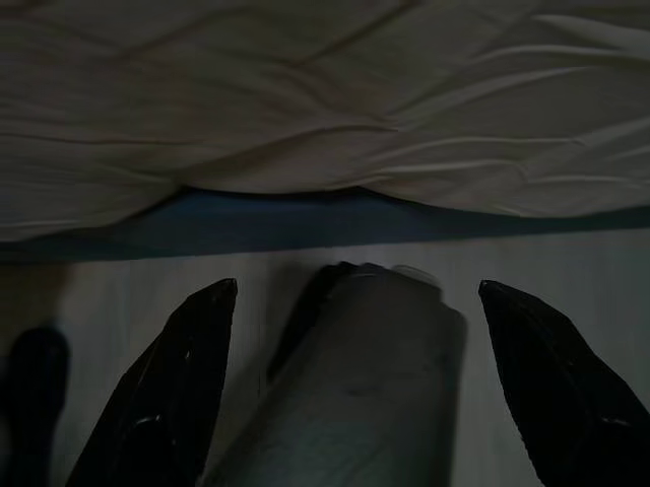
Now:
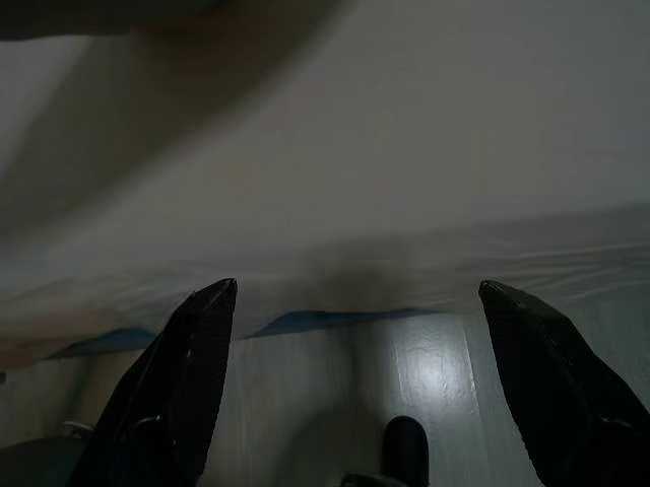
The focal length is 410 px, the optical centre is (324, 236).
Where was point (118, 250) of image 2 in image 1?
out of view
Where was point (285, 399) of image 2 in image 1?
hidden
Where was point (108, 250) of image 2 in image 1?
out of view
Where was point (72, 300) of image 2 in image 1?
out of view
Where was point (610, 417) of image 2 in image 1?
on the gripper
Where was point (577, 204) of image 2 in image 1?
out of view
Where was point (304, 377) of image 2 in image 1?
hidden
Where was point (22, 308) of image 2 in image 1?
out of view
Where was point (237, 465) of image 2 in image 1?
hidden
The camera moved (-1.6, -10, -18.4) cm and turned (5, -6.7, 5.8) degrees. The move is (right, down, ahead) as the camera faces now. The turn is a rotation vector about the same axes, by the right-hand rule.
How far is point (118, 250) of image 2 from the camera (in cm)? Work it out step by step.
Match in image 1: out of view, so can't triangulate
Depth by eye ≈ 26.6 cm
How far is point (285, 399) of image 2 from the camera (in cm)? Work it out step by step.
Match in image 1: hidden, so can't triangulate
Depth by eye ≈ 63.9 cm
